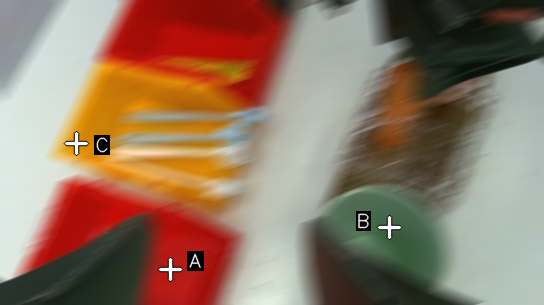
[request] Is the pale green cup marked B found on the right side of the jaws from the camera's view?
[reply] yes
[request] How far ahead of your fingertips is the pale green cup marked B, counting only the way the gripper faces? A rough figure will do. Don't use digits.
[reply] ninety-nine millimetres
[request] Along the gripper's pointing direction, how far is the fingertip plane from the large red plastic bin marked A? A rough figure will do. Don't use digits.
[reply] one hundred twenty-seven millimetres
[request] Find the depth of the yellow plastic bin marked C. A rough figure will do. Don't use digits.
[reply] four hundred forty-four millimetres
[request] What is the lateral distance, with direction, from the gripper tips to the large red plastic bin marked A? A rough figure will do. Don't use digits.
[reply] seventy-four millimetres left
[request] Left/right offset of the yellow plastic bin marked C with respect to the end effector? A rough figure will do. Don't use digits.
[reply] one hundred seventy-six millimetres left
